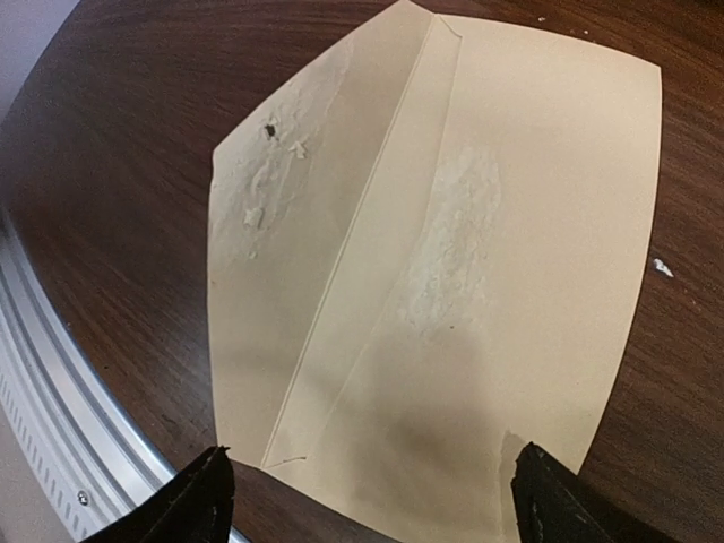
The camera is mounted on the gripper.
**Question:** Taking 9.3 cm as the threshold, is the point at [457, 407] beyond it from the camera? Answer yes or no.
**Answer:** yes

**Question:** Distance from camera: which is greater, the point at [671, 473] or the point at [389, 57]?
**Answer:** point at [389, 57]

**Question:** Which is the far one, the point at [110, 102] or the point at [131, 367]?
**Answer:** point at [110, 102]

**Question:** Estimate depth: the point at [93, 324]. [cm] Just the number.
**Answer:** 18.6

**Question:** Need depth of the point at [466, 123] from the camera. [cm] Just the number.
**Answer:** 14.2

